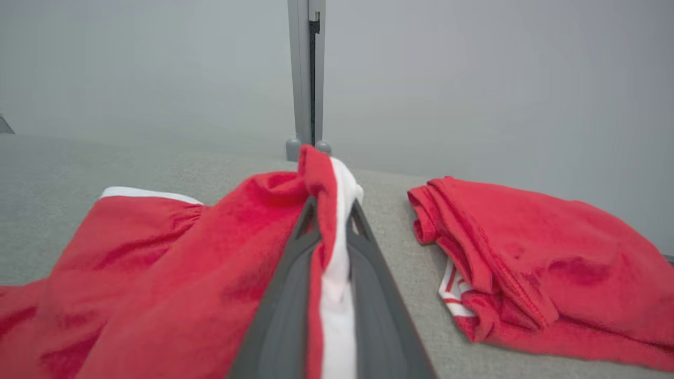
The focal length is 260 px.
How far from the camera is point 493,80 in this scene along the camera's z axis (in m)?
0.451

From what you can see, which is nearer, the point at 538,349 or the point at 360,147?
the point at 538,349

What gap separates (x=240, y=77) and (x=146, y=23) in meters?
0.204

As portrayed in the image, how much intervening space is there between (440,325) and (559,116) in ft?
1.680

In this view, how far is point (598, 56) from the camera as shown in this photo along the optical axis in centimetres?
39.6

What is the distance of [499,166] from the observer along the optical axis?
0.552m

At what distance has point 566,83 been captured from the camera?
431mm

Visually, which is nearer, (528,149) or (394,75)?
(394,75)

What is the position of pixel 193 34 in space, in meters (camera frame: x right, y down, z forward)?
(-0.273, -0.296, 0.484)

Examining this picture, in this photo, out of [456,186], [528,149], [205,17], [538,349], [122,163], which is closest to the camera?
[538,349]

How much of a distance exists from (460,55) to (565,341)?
1.436 feet

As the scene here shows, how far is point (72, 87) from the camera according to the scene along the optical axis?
1.973 ft

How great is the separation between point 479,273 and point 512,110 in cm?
44.3

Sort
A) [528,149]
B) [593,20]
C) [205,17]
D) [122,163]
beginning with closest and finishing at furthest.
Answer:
[122,163] < [593,20] < [205,17] < [528,149]

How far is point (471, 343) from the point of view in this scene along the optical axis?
162 mm

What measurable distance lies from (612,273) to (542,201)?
0.078 m

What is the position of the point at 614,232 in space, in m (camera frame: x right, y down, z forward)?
(0.236, 0.038, 0.204)

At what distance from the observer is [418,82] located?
477 millimetres

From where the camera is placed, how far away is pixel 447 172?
1.917ft

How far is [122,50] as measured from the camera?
0.525 metres

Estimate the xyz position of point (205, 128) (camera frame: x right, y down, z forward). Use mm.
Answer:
(-312, -142, 612)

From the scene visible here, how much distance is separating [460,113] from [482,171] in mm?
154
